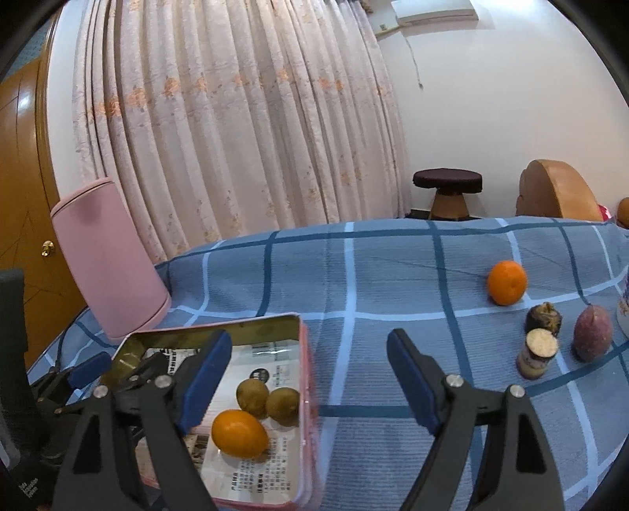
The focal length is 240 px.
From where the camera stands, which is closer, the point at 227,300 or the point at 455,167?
the point at 227,300

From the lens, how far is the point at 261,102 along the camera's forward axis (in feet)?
3.31

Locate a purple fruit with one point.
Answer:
(593, 333)

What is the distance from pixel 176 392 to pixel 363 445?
0.416ft

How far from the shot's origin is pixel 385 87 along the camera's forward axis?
5.515 feet

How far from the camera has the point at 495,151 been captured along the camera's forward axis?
4.972ft

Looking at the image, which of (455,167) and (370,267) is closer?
(370,267)

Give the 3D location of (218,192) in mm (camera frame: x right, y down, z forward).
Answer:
(-403, -349, 1008)

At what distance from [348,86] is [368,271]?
5.957 ft

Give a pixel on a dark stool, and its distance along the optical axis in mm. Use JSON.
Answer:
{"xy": [447, 189], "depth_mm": 1606}

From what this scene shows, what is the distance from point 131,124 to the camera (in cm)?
63.2

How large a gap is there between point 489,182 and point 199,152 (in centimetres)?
240.3

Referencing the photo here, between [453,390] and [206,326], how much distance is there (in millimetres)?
200

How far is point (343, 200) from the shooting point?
5.175ft

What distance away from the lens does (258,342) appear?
21.8cm

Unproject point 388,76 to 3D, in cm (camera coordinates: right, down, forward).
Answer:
(79.4, -187.1, 166.9)

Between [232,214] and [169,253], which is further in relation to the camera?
[232,214]

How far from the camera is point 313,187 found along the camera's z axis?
1297 millimetres

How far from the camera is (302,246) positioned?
0.30 meters
